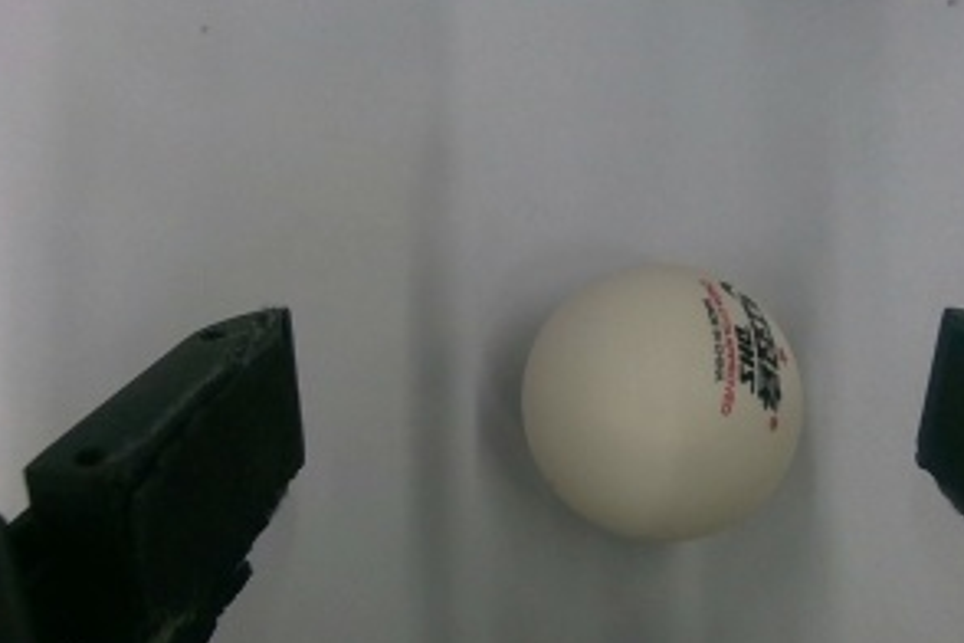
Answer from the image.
Input: What gripper opening do I need for the table tennis ball at (660, 378)?
Output: about 39 mm
